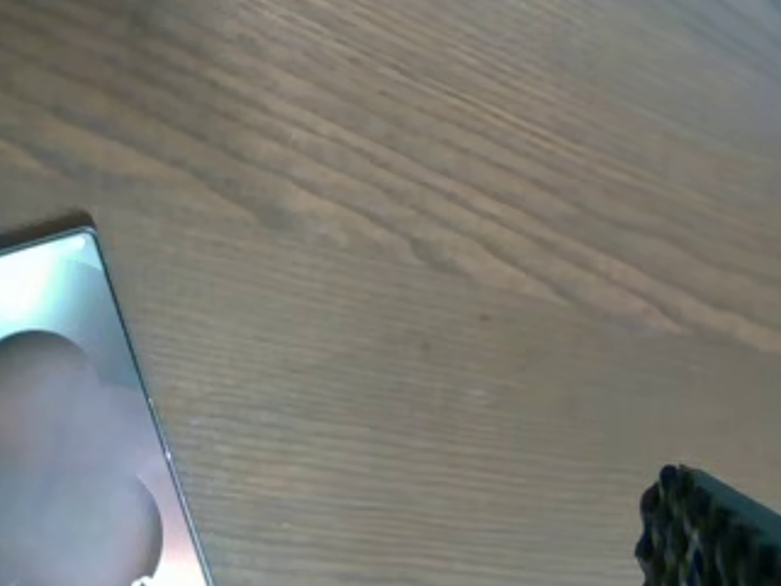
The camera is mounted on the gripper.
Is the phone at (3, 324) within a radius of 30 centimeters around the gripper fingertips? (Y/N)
Y

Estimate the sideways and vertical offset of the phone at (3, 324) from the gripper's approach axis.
10.0 centimeters to the left, 7.5 centimeters down

